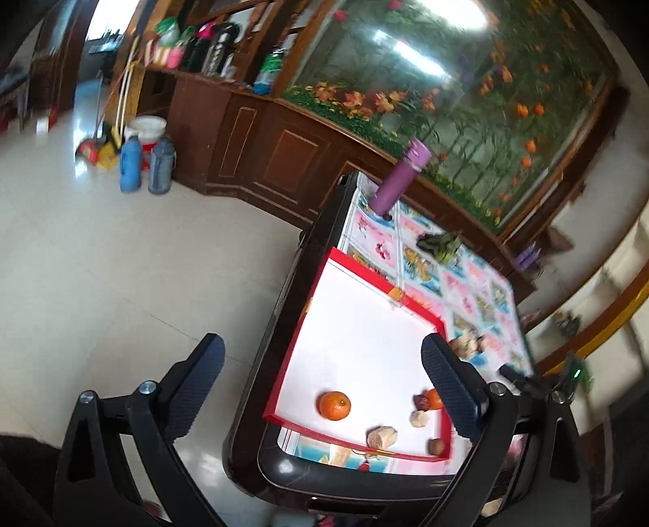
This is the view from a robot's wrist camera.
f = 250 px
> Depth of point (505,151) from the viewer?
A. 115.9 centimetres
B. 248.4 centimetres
A
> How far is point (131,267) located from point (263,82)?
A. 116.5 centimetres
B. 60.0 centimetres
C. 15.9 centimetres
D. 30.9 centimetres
A
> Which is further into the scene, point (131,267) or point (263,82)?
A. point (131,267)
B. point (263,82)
B
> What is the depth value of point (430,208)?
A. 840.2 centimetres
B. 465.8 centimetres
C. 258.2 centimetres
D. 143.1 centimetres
D
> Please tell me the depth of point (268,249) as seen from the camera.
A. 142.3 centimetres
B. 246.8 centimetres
A
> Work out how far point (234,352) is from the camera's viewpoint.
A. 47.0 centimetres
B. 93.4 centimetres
B
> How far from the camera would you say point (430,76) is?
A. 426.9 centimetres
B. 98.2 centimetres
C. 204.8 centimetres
B
